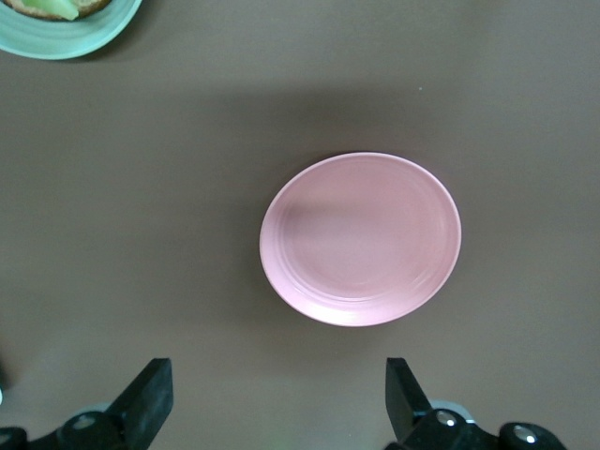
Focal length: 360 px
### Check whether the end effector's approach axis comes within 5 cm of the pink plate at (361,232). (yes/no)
no

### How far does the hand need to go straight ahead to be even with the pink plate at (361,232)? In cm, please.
21.7

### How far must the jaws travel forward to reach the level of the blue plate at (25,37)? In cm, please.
14.4

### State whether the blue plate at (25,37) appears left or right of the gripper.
left

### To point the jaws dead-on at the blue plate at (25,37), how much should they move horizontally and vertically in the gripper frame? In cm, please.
left by 21.2; up by 20.4

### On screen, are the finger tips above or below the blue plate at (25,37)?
below

